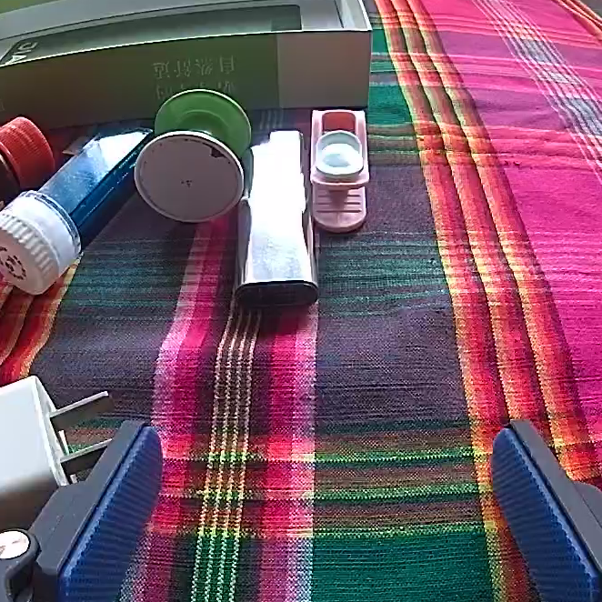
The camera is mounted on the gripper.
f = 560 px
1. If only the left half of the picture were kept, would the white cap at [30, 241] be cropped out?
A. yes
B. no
B
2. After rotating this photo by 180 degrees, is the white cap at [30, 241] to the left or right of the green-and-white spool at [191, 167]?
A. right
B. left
A
